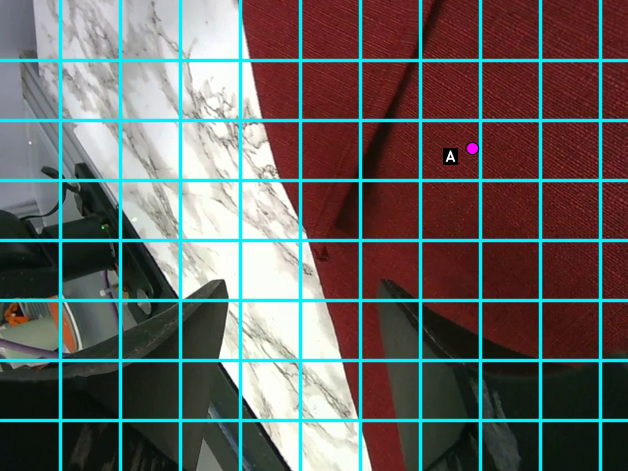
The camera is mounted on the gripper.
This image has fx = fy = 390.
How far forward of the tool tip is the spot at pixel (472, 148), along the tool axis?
0.036m.
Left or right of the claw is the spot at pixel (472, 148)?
Right!
